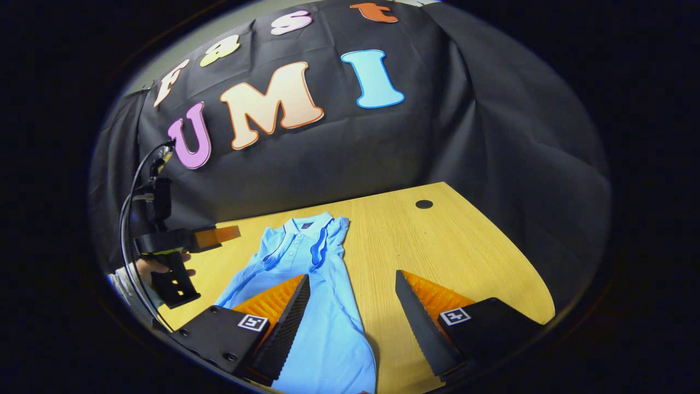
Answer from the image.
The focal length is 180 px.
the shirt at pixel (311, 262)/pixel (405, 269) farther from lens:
the shirt at pixel (311, 262)
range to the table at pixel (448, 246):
328 mm
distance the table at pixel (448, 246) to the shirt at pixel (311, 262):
302 mm
